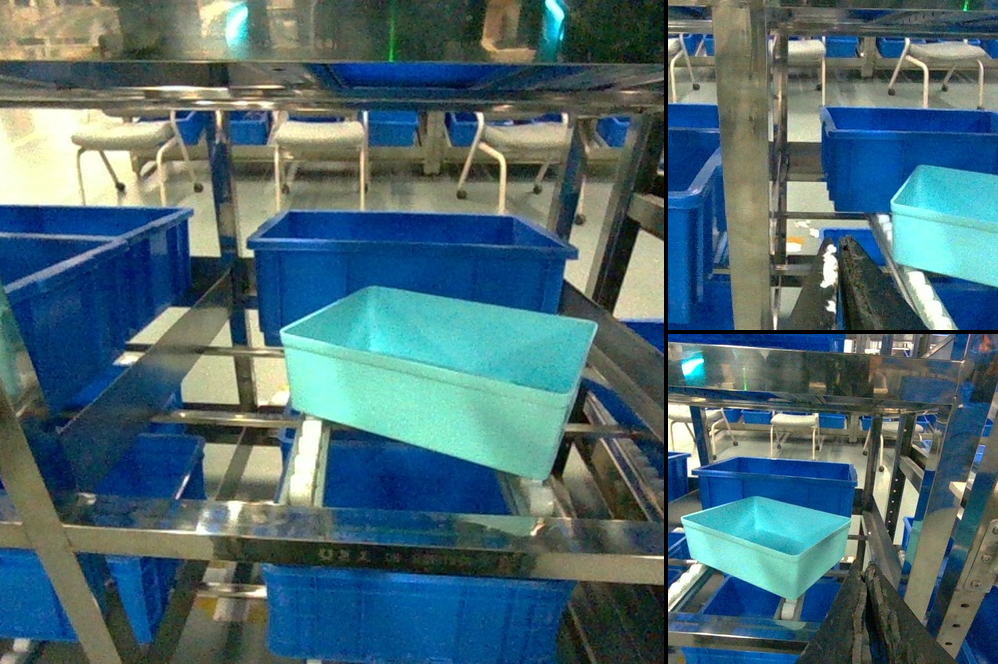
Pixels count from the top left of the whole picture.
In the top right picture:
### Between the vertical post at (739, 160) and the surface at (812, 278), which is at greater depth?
The vertical post at (739, 160)

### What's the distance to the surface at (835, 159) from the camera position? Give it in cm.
83.9 cm

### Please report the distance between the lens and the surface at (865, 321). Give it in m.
0.079 m

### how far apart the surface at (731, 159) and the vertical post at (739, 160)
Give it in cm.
0.7 cm

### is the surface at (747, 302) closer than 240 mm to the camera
No

